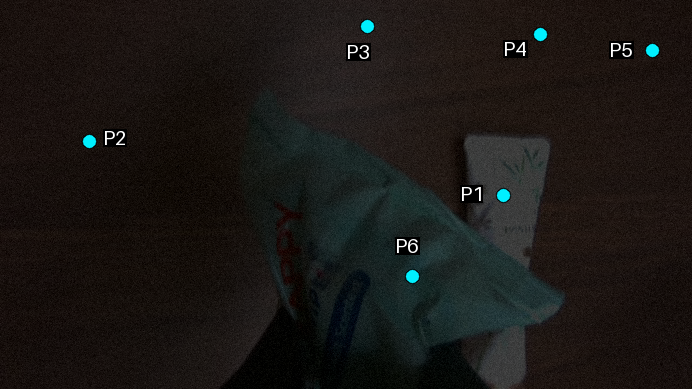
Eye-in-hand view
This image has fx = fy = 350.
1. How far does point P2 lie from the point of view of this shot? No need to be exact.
Approximately 218 millimetres
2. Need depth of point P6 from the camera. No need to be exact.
Approximately 72 millimetres
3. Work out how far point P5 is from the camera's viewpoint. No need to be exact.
Approximately 294 millimetres
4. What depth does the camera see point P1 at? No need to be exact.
Approximately 256 millimetres
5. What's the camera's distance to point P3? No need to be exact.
Approximately 240 millimetres
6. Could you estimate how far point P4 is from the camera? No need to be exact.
Approximately 268 millimetres
